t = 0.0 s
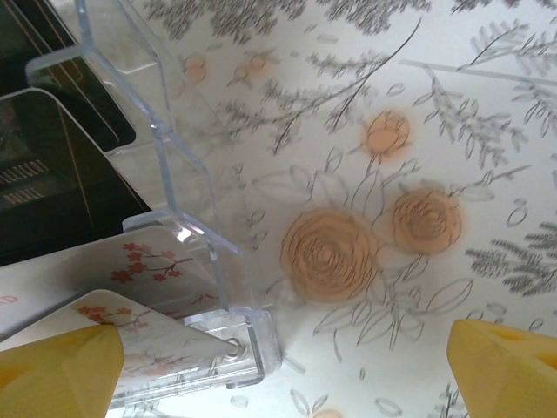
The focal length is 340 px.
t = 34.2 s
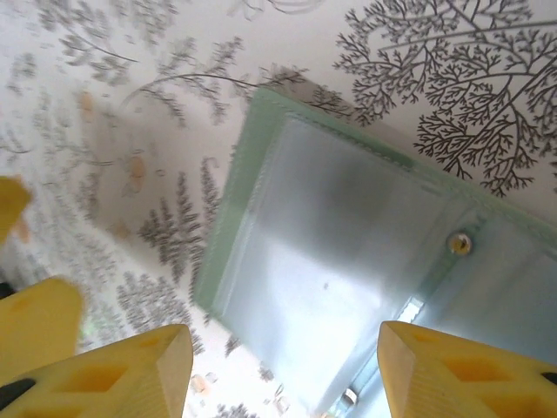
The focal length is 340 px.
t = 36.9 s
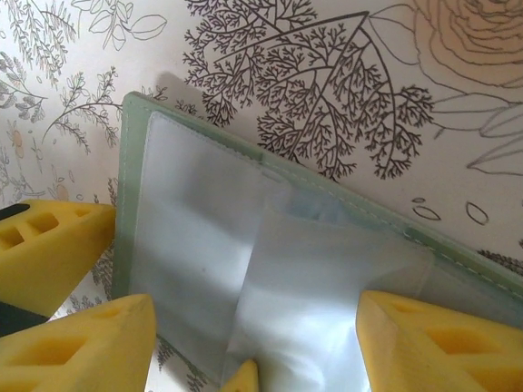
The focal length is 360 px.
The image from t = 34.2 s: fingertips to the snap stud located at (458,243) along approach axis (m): 0.02
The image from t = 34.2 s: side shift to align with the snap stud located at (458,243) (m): right by 0.05
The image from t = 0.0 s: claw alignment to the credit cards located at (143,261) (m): left by 0.04 / up by 0.02
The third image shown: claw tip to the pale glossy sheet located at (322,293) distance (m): 0.02
